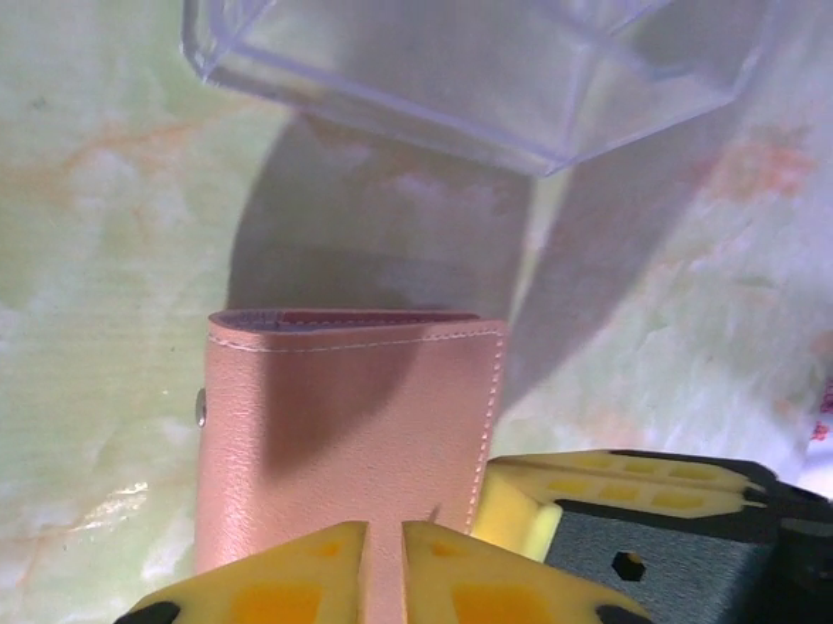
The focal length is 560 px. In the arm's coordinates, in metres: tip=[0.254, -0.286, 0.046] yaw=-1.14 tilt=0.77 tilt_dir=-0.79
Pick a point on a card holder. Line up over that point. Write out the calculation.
Card holder: pixel (351, 411)
Spot straight below the gripper: (339, 485)
Offset right in the picture ~ 0.003 m
Offset up in the picture ~ 0.014 m
Picture right, in the arm's axes = (cos(yaw), sin(yaw)) = (cos(-1.14), sin(-1.14)) = (0.418, -0.909)
Picture up, in the arm's axes = (-sin(yaw), cos(yaw)) = (0.909, 0.418)
Move = offset right * picture right + offset up * picture up = 0.003 * (0.418, -0.909) + 0.014 * (0.909, 0.418) = (0.014, 0.003) m
New position = tip + move = (0.254, -0.286) + (0.014, 0.003) = (0.268, -0.283) m
Length of the move = sqrt(0.014**2 + 0.003**2) = 0.014 m
Lined up already (within 0.02 m)? 0.014 < 0.02, so yes
